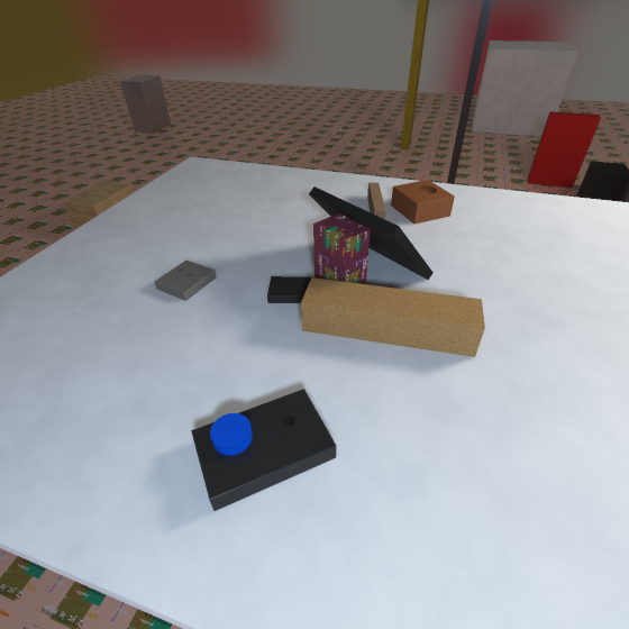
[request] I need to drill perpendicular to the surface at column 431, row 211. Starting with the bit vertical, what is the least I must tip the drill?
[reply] About 90°.
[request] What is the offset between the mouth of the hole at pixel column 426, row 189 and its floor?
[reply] About 0.8 centimeters.
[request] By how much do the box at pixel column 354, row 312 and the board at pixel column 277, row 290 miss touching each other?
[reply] About 0.6 centimeters.
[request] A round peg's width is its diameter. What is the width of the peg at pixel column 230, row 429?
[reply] About 3.9 centimeters.
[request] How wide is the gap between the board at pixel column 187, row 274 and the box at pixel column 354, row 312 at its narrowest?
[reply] About 17.1 centimeters.
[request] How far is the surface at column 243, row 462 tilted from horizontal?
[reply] About 0°.
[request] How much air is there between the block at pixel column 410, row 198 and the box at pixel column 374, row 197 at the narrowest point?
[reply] About 2.4 centimeters.
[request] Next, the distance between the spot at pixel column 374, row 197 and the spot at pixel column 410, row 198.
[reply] About 6.9 centimeters.
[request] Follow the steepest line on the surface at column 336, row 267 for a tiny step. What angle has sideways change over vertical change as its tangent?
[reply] About 0°.
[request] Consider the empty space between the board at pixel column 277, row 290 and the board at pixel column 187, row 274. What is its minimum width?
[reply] About 9.2 centimeters.
